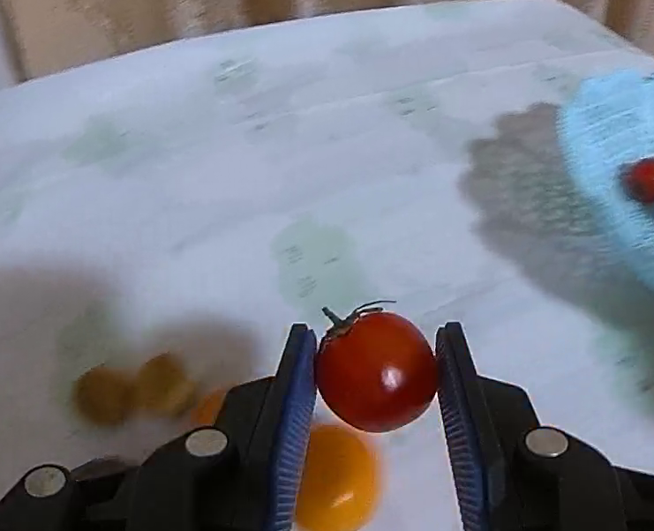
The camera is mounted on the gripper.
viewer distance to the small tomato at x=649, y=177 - 27.5 cm
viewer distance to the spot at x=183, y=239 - 29.0 cm
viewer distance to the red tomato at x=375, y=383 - 11.5 cm
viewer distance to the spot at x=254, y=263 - 27.7 cm
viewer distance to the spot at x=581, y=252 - 27.0 cm
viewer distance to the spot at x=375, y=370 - 11.5 cm
